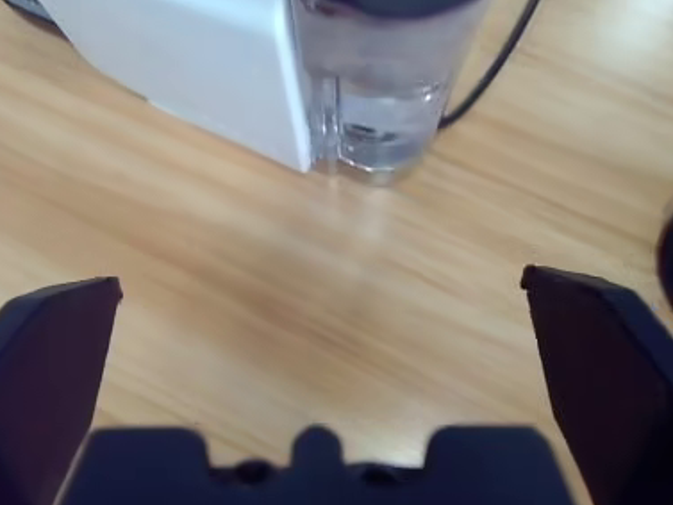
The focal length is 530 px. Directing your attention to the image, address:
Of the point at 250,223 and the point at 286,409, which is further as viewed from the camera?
the point at 250,223

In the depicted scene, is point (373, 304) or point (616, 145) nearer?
point (373, 304)

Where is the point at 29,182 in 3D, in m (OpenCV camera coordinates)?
(-0.213, -0.048, 0.368)

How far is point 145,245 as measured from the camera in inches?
13.97

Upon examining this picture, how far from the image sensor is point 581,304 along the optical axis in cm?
9.9

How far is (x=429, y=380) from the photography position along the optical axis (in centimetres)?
32.8

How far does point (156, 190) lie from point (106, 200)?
0.035m

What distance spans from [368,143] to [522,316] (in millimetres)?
146

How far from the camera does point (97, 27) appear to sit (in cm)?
31.0

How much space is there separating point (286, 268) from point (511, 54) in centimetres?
21.5

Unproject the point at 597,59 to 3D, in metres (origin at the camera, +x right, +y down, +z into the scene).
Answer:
(0.178, -0.131, 0.382)

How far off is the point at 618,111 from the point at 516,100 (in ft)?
0.222

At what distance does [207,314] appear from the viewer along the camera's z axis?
0.341 m

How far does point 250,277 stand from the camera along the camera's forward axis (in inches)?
13.68

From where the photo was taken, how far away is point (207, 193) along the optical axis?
0.363 meters

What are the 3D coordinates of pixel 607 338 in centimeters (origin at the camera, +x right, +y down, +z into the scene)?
(4.6, 1.4, 8.9)

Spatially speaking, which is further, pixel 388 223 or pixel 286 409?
pixel 388 223

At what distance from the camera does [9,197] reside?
0.366m

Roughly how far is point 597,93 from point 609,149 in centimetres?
4.0

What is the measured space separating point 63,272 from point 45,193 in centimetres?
5.9

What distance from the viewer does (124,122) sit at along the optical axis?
0.379 m

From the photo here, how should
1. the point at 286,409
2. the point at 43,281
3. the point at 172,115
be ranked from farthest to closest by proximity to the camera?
the point at 172,115 → the point at 43,281 → the point at 286,409

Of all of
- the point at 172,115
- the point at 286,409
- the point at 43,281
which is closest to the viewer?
the point at 286,409
